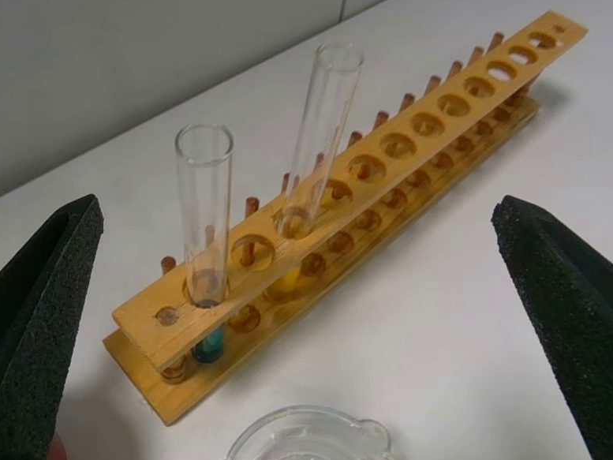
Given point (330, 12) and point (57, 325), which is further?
point (330, 12)

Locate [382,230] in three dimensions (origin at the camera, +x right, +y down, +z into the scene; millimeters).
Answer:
(53, 0, 374)

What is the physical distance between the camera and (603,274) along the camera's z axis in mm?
96

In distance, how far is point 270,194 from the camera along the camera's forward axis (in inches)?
15.60

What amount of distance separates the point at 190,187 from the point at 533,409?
259 mm

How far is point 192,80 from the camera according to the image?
0.456 meters

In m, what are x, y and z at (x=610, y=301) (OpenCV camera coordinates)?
(0.053, 0.012, 0.094)

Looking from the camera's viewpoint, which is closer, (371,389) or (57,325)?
(57,325)

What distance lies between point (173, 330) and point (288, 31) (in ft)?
1.262

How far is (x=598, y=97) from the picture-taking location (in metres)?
0.517

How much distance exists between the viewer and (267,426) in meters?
0.287

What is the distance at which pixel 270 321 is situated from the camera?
318 mm

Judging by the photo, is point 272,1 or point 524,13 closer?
point 272,1

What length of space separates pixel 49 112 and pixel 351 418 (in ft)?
0.985

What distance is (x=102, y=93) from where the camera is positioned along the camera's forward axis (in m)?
0.389

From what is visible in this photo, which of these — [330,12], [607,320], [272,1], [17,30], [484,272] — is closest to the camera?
[607,320]

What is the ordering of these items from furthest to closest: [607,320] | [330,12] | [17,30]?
[330,12]
[17,30]
[607,320]

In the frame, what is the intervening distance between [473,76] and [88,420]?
1.106 ft

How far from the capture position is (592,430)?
0.090 meters

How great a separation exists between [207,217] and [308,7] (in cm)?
40.5

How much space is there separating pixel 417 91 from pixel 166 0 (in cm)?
24.5

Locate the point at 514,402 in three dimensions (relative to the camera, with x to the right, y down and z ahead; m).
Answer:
(0.124, 0.104, 0.318)

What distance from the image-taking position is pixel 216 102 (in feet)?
1.489
